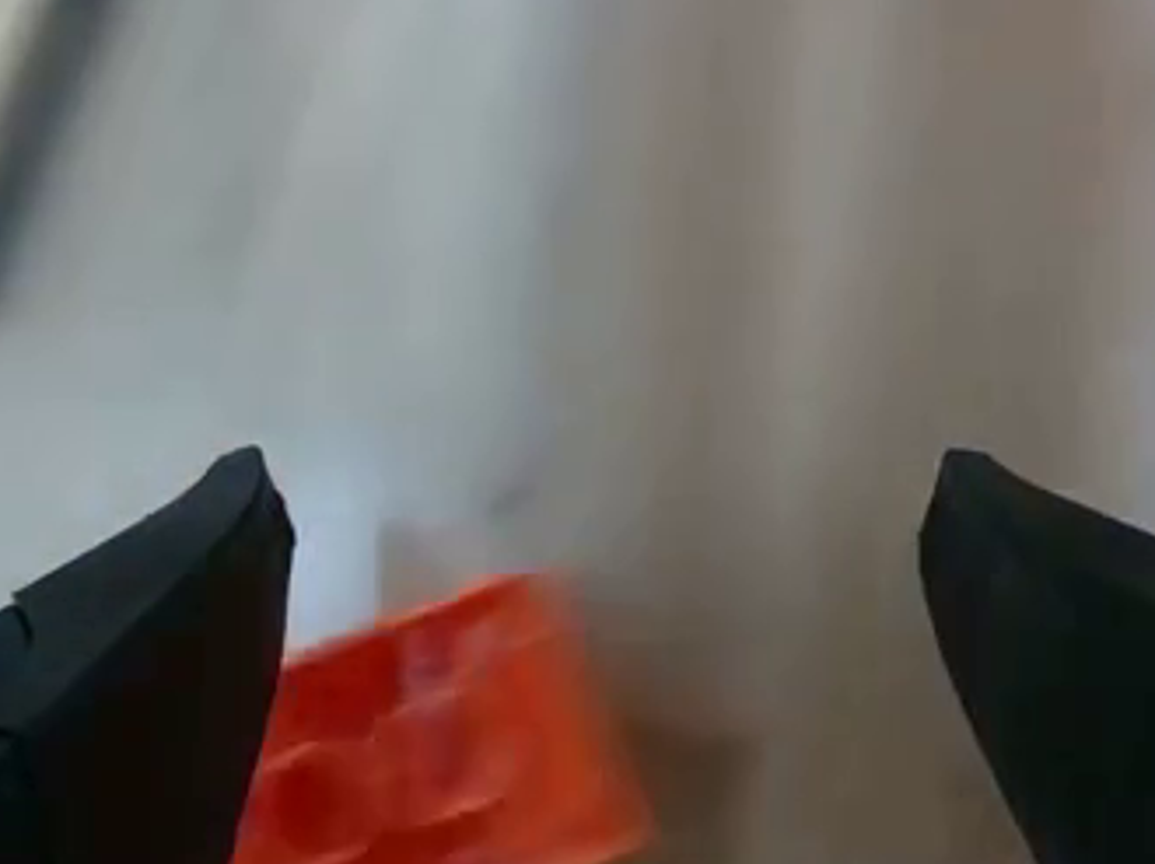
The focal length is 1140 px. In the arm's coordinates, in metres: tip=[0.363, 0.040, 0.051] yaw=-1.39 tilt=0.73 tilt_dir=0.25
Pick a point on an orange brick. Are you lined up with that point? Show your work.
Orange brick: at (414, 764)
Going straight down, the gripper lands at: (595, 578)
Error right in the picture ≈ -0.019 m
Error up in the picture ≈ -0.023 m
Picture right, in the arm's axes = (cos(yaw), sin(yaw)) = (cos(-1.39), sin(-1.39)) = (0.180, -0.984)
Picture up, in the arm's axes = (-sin(yaw), cos(yaw)) = (0.984, 0.180)
Move = error right × picture right + error up × picture up = -0.019 × (0.180, -0.984) + (-0.023) × (0.984, 0.180) = (-0.026, 0.015) m
New position = tip + move = (0.363, 0.040) + (-0.026, 0.015) = (0.337, 0.055) m
Distance to move = √((-0.026)² + 0.015²) = 0.030 m
Lined up (within 0.02 m)? 0.030 ≥ 0.02, so no
